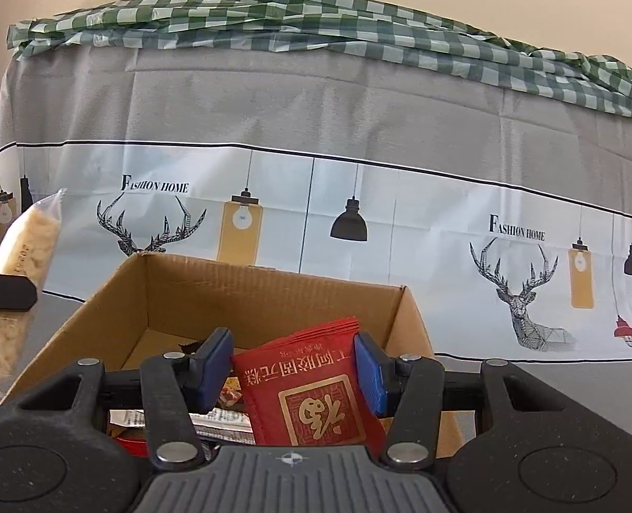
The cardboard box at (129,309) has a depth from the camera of 35.8 centimetres.
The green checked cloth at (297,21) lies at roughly 54.0 centimetres from the camera.
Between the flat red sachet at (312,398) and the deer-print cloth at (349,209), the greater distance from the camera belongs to the deer-print cloth.
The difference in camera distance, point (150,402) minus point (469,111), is -52.0 centimetres.
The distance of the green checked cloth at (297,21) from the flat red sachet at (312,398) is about 59.1 centimetres.
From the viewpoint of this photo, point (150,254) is 36.8 centimetres away.
